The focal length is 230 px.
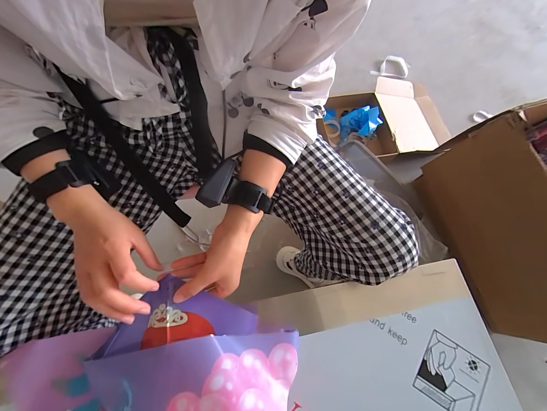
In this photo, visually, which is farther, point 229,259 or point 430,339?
point 430,339

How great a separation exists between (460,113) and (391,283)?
3.764ft

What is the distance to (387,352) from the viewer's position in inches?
14.87

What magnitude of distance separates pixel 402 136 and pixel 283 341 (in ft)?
3.50

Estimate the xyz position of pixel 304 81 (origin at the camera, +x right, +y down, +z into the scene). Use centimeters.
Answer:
(3.9, -15.4, 28.7)

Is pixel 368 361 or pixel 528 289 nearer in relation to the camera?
pixel 368 361

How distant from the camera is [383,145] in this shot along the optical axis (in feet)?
3.22

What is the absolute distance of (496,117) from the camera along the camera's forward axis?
0.63 metres

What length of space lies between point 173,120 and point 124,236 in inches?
6.65

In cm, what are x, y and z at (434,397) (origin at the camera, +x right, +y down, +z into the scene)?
(23.7, 28.3, 34.1)

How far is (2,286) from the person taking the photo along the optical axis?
1.023 ft

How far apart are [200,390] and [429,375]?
336 millimetres

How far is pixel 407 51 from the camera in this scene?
126.7 cm

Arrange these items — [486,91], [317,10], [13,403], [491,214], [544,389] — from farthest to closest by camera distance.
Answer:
[486,91]
[544,389]
[491,214]
[13,403]
[317,10]

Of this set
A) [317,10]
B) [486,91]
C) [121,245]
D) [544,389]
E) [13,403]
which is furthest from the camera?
[486,91]

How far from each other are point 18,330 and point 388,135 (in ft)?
3.82

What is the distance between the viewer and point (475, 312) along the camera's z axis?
38.5cm

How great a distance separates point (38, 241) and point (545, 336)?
1.28 meters

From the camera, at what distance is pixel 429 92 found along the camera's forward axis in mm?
1168

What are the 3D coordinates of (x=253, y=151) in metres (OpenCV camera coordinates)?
(-0.029, -0.077, 0.330)

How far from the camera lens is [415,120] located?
1.08 meters

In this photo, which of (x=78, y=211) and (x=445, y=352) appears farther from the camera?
(x=445, y=352)

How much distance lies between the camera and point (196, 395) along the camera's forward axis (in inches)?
10.35
